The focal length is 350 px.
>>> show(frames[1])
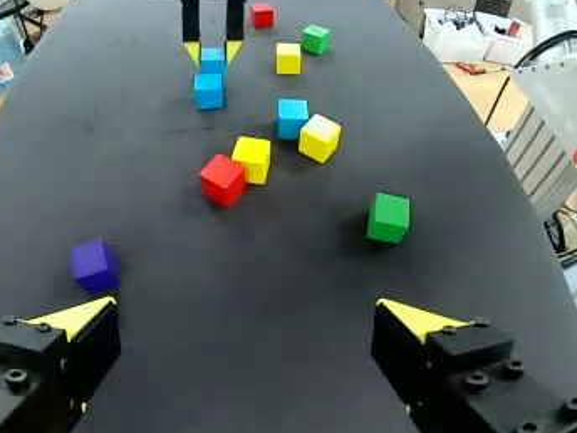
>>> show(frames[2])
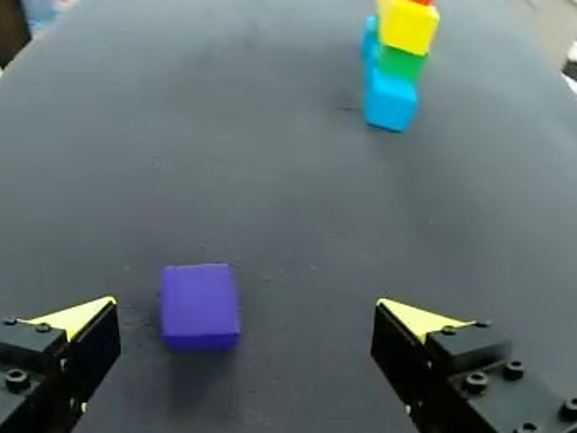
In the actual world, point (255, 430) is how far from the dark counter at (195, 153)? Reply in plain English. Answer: As the crow flies, point (255, 430) to the dark counter at (195, 153) is 0.157 m.
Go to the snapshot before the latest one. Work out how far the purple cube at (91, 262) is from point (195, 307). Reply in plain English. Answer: As the crow flies, the purple cube at (91, 262) to point (195, 307) is 0.090 m.
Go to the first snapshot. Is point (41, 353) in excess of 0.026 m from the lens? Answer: Yes.
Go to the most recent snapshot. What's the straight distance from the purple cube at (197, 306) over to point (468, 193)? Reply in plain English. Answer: The Euclidean distance from the purple cube at (197, 306) to point (468, 193) measures 0.195 m.
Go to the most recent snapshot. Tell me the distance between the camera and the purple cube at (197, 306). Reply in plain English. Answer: In camera coordinates, the purple cube at (197, 306) has a depth of 0.133 m.
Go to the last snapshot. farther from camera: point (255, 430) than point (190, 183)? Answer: No.
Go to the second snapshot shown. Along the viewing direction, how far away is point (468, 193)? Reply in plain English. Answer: Point (468, 193) has a depth from the camera of 0.228 m.
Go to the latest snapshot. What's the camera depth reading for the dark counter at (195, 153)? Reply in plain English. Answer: Measured from the camera, the dark counter at (195, 153) is 0.206 m away.
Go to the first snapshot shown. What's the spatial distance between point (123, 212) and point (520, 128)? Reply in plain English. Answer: The segment joining point (123, 212) and point (520, 128) has a length of 0.755 m.
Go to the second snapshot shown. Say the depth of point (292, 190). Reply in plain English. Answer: From the lens, point (292, 190) is about 0.205 m away.
